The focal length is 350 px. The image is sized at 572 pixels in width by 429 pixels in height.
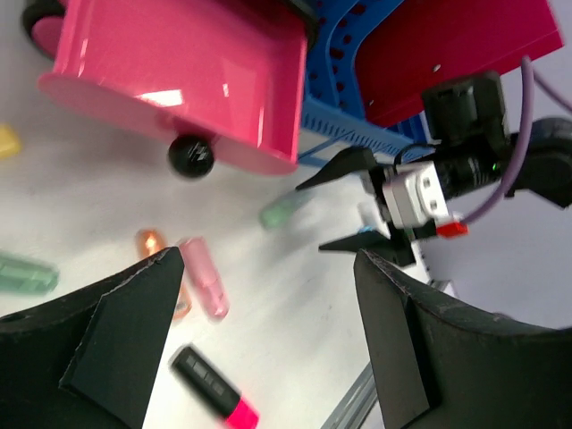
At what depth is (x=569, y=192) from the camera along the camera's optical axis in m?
0.310

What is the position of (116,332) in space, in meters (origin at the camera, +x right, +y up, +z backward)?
(-0.043, -0.030, -0.092)

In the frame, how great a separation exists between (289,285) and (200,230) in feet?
0.451

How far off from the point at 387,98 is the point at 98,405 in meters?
0.443

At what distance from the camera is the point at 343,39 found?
17.22 inches

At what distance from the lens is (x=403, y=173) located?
0.301 meters

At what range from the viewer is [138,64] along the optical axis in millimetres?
224

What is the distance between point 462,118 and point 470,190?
7.9 centimetres

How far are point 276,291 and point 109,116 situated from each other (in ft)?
0.915

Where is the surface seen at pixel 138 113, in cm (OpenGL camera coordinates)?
(-8.1, 6.0, -20.1)

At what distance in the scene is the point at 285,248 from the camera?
0.451 m

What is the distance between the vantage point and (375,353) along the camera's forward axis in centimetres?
11.9

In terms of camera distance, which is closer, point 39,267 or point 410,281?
point 410,281

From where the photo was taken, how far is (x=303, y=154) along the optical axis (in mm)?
475

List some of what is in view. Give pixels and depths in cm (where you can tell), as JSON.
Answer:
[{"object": "pale green marker", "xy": [284, 212], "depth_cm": 44.7}, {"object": "blue rack", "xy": [349, 107]}, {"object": "black knob", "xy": [189, 156], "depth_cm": 21.5}, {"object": "white desk", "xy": [295, 313], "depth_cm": 43.3}, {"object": "pink drawer", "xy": [180, 72], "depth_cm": 24.4}]

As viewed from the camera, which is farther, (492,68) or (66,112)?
(492,68)

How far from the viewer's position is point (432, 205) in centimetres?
28.1
